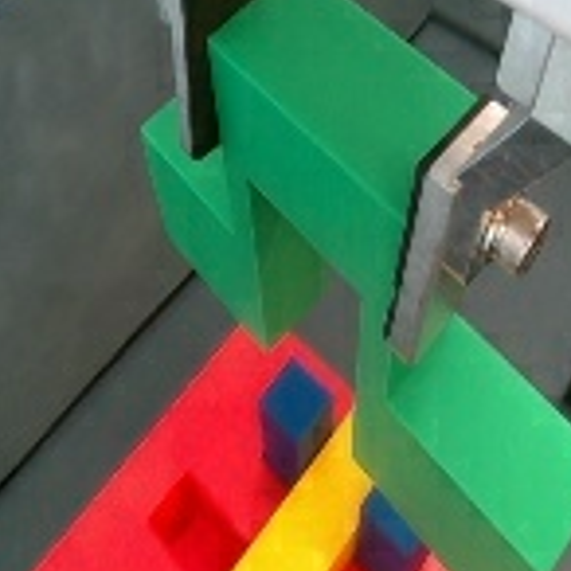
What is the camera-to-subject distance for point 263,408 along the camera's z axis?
0.329 meters

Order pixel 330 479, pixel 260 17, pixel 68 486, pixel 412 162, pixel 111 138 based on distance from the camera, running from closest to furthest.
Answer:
pixel 412 162 → pixel 260 17 → pixel 330 479 → pixel 68 486 → pixel 111 138

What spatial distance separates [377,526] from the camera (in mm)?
296

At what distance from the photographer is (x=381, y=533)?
29.6 centimetres

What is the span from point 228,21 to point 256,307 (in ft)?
0.271

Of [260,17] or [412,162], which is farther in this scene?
[260,17]

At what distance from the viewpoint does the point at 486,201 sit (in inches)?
4.35

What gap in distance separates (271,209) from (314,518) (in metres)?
0.174

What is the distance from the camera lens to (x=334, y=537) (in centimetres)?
32.1

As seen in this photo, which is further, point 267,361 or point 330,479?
point 267,361

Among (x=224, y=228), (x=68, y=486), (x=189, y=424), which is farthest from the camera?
(x=68, y=486)

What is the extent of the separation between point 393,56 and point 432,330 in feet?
0.170

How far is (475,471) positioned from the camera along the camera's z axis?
16.8 cm

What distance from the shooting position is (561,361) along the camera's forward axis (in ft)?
1.501

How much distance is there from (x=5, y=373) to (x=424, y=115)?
37.9cm

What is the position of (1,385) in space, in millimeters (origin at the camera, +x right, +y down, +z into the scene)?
(-204, 54, 431)

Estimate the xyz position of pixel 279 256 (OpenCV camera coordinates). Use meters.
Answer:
(-0.002, -0.007, 0.211)

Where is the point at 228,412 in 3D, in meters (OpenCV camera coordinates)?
(-0.037, 0.062, 0.391)

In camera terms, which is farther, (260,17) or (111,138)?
(111,138)

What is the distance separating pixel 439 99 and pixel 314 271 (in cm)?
9.5

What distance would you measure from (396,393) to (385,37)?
0.242ft

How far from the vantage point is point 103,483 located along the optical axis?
431 mm

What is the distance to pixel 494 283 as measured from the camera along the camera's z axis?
496 millimetres
